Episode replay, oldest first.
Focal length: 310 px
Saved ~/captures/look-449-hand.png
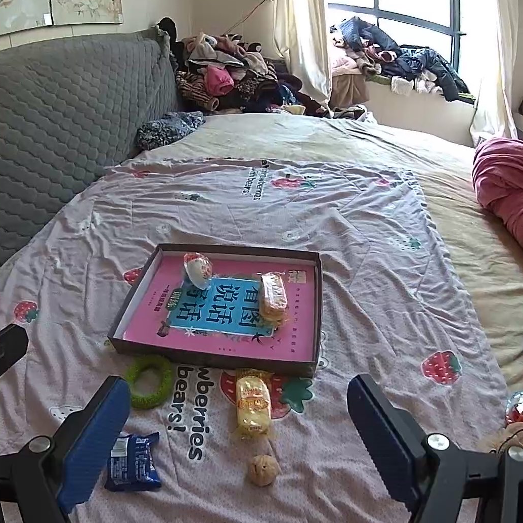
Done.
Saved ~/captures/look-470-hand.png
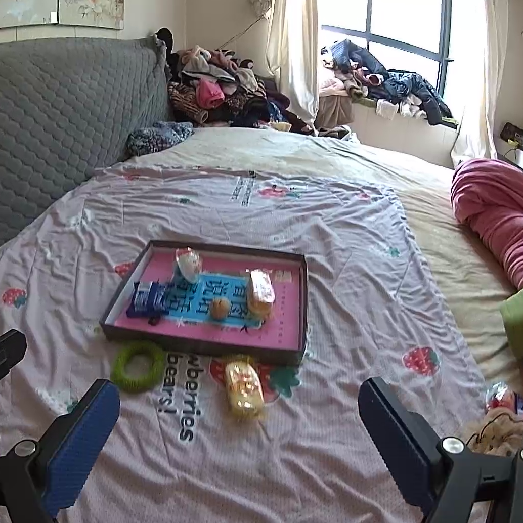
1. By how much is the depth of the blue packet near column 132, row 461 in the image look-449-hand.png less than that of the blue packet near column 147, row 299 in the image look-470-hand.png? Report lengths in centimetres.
18.2 cm
